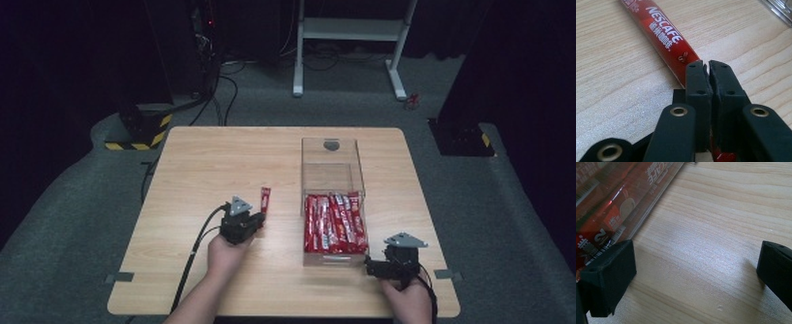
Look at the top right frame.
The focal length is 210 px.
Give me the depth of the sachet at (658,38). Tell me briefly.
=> Approximately 11.6 centimetres.
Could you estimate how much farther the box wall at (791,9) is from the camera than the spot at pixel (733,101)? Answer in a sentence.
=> My estimate is 8.6 centimetres.
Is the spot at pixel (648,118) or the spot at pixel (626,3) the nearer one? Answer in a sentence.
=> The spot at pixel (648,118) sits closer.
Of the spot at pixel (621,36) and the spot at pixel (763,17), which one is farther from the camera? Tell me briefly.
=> The spot at pixel (763,17), by depth.
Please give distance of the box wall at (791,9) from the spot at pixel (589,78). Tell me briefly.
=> 15.6 centimetres or so.
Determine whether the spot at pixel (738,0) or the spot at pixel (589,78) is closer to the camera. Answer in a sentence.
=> The spot at pixel (589,78) sits closer.
